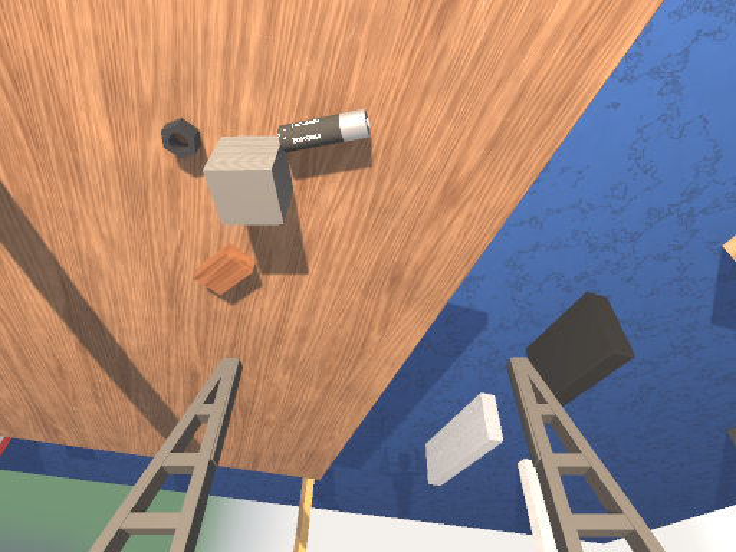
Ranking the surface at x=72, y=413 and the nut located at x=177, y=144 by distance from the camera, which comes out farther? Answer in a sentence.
Of the surface at x=72, y=413 and the nut located at x=177, y=144, the more remote from the camera is the surface at x=72, y=413.
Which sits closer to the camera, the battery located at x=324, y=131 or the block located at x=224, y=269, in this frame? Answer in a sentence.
Of the battery located at x=324, y=131 and the block located at x=224, y=269, the camera is closer to the battery.
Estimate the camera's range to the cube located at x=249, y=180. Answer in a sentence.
The z-distance from the camera to the cube located at x=249, y=180 is 12.4 in.
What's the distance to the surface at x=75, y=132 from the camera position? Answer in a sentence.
The surface at x=75, y=132 sits 13.7 in from the camera.
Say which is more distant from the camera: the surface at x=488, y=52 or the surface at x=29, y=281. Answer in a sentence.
Comparing how far the surface at x=488, y=52 and the surface at x=29, y=281 are from the camera, the farther is the surface at x=29, y=281.
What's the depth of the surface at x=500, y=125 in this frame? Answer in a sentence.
The surface at x=500, y=125 has a depth from the camera of 13.1 in.
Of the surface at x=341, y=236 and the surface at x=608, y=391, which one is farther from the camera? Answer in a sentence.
From the camera's viewpoint, the farther of the surface at x=608, y=391 and the surface at x=341, y=236 is the surface at x=608, y=391.
